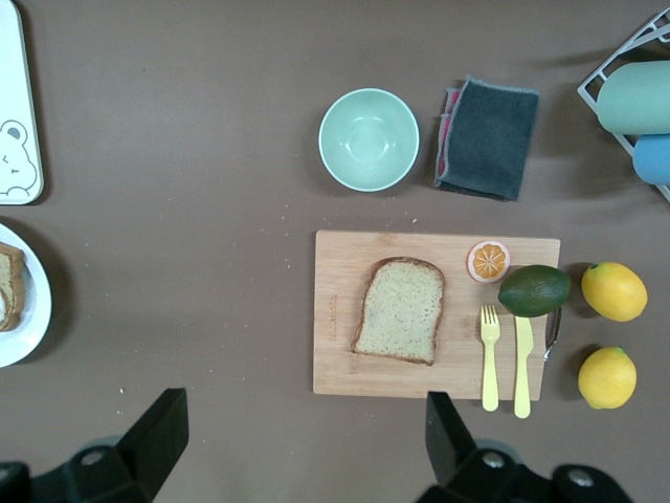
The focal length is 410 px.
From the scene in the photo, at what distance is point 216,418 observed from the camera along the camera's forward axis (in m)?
0.616

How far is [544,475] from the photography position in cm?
61.8

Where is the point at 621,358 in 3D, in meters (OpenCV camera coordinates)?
(0.383, 0.142, 0.541)

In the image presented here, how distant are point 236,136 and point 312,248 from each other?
0.598 feet

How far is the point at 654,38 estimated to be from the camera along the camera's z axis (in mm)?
501

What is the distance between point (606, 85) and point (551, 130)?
2.99 inches

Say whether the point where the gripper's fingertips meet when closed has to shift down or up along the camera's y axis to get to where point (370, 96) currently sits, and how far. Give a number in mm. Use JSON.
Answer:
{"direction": "up", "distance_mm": 249}

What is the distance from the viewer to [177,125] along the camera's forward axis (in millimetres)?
540

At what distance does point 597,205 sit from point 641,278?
0.406ft

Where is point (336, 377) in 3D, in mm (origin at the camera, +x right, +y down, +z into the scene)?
(-2, 179, 583)

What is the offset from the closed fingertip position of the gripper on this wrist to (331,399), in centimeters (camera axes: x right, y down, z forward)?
(0.1, 16.0, 44.2)

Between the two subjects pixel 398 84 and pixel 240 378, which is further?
pixel 240 378

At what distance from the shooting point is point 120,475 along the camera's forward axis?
3.97 inches

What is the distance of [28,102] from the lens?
21.01 inches

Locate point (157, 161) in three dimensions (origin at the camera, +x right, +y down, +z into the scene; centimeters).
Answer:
(-24.5, -12.4, 54.9)

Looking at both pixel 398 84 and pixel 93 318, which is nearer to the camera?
pixel 398 84

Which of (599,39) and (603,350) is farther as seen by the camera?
(603,350)

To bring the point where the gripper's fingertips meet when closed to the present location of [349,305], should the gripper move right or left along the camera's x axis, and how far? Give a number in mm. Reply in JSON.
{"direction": "right", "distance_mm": 27}

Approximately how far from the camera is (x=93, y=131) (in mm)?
544

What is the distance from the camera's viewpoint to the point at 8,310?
1.797 feet

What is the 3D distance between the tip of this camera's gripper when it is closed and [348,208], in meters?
0.410

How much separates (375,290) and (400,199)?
12.8 cm

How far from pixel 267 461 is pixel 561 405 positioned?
455 mm

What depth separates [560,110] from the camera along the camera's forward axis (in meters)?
0.526

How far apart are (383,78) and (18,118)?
0.490m
